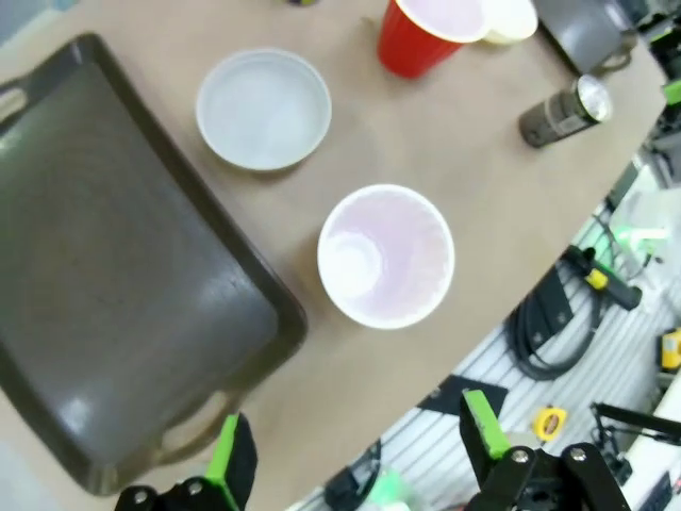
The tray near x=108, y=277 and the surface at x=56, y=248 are 6cm apart.
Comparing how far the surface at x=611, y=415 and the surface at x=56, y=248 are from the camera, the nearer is the surface at x=56, y=248.
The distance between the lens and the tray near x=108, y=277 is 30cm.
